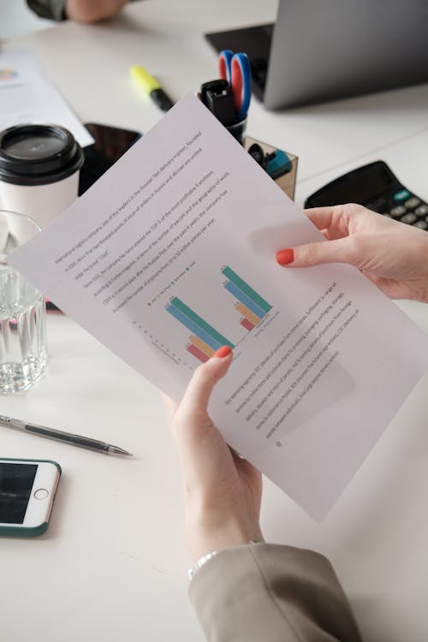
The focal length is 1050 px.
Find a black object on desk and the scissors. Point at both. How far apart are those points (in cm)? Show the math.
Black object on desk: at (104, 151), depth ≈ 124.0 cm
Scissors: at (236, 79), depth ≈ 105.7 cm
Difference in the image plane ≈ 15.9 cm
Depth difference = 124.0 − 105.7 = 18.3 cm
Straight-line distance = √(difference in the image plane² + depth difference²) = √(15.9² + 18.3²) = 24.2 cm
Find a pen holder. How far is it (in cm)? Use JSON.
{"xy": [277, 165], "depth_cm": 113.1}
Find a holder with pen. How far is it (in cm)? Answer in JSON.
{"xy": [236, 115], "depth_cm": 106.2}
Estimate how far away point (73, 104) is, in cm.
134.4
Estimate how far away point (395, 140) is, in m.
1.321
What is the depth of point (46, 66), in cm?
142.0
